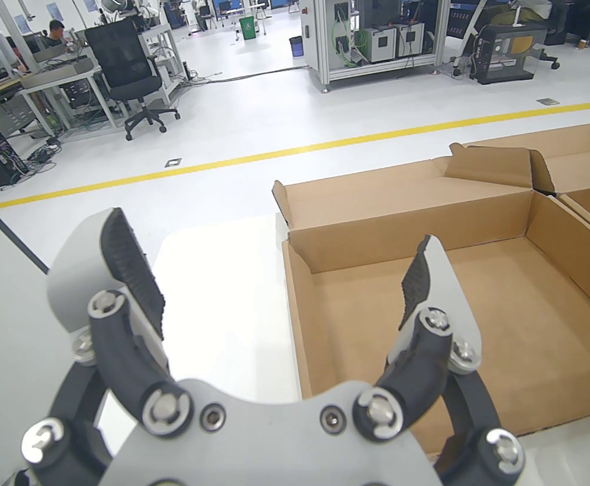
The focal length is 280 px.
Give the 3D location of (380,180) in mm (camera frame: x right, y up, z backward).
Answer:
(169, 124, -562)

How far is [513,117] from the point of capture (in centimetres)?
199.5

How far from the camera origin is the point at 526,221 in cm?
37.0

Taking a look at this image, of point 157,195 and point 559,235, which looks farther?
point 157,195

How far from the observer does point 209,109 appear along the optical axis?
2.905 metres

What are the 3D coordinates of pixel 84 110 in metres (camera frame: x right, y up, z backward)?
(-2.760, 1.724, -3.301)

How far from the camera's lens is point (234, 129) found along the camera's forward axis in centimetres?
245.0

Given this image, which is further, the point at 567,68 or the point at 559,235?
the point at 567,68

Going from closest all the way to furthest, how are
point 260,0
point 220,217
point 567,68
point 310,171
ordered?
point 220,217 < point 310,171 < point 567,68 < point 260,0

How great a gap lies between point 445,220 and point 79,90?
4.341 metres

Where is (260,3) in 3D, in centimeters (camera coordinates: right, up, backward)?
(-67.5, 487.0, -522.2)

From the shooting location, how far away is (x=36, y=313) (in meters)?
0.482

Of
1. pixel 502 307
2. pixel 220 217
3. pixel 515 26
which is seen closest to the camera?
pixel 502 307

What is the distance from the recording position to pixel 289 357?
321 mm

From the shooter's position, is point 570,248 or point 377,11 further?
point 377,11

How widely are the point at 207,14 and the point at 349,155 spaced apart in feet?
18.793

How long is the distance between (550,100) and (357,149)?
1647mm

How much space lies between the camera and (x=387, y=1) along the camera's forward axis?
269.4 centimetres

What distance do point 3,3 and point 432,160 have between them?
463.6 centimetres

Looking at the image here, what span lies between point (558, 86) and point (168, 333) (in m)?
3.374

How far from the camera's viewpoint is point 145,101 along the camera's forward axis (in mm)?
2992

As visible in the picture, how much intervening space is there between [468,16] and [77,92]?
14.348 feet

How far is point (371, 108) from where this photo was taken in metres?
2.360
